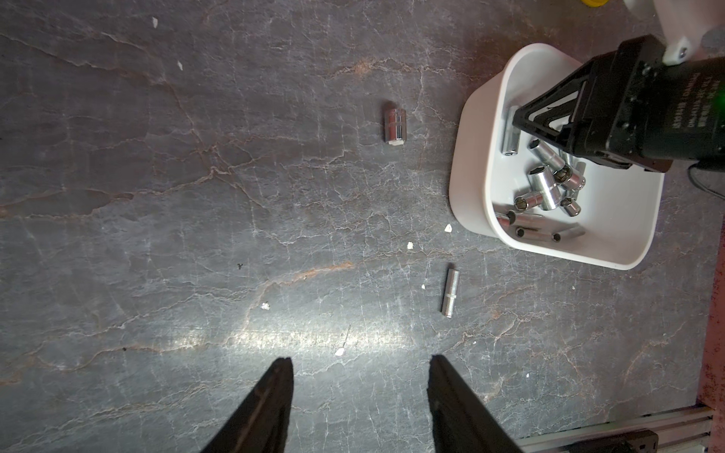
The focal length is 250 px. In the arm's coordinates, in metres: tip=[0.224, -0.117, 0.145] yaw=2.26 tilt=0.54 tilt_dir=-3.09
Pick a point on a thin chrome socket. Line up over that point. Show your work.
Thin chrome socket: at (451, 282)
Spot straight below the gripper: (307, 280)
Gap right in the picture ≈ 0.147 m
Gap up in the picture ≈ -0.012 m
Picture right, in the arm's axes = (cos(yaw), sin(yaw)) = (cos(2.26), sin(2.26)) = (-0.636, 0.772)
Picture up, in the arm's axes = (-sin(yaw), cos(yaw)) = (-0.772, -0.636)
Move = gap right × picture right + gap up × picture up = 0.147 × (-0.636, 0.772) + (-0.012) × (-0.772, -0.636) = (-0.084, 0.121) m
New position = tip + move = (0.224, -0.117) + (-0.084, 0.121) = (0.140, 0.004) m
Length of the move = √((-0.084)² + 0.121²) = 0.147 m
Lined up before moving (within 0.02 m)? 0.147 ≥ 0.02, so no
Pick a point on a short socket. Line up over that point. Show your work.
Short socket: at (540, 175)
Spot straight below the gripper: (307, 280)
Gap right in the picture ≈ 0.256 m
Gap up in the picture ≈ 0.094 m
Picture right, in the arm's axes = (cos(yaw), sin(yaw)) = (cos(2.26), sin(2.26)) = (-0.636, 0.772)
Picture up, in the arm's axes = (-sin(yaw), cos(yaw)) = (-0.772, -0.636)
Move = gap right × picture right + gap up × picture up = 0.256 × (-0.636, 0.772) + 0.094 × (-0.772, -0.636) = (-0.235, 0.138) m
New position = tip + move = (0.224, -0.117) + (-0.235, 0.138) = (-0.011, 0.021) m
Length of the move = √((-0.235)² + 0.138²) = 0.273 m
Lined up before moving (within 0.02 m)? 0.273 ≥ 0.02, so no
